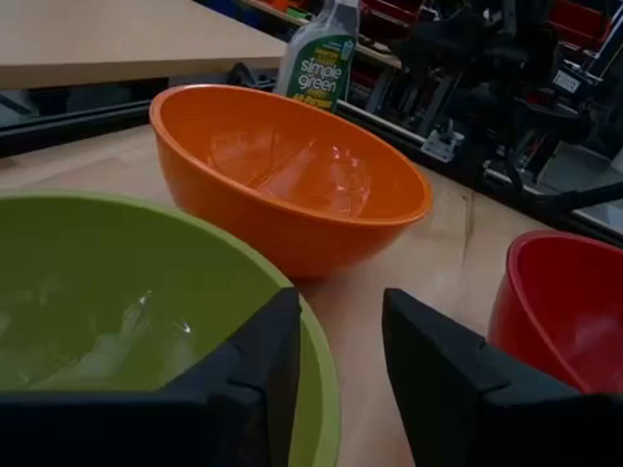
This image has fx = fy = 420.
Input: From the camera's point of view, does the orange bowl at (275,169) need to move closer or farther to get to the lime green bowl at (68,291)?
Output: closer
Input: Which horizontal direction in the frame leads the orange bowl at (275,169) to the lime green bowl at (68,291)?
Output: left
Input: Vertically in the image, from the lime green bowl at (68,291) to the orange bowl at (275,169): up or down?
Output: up
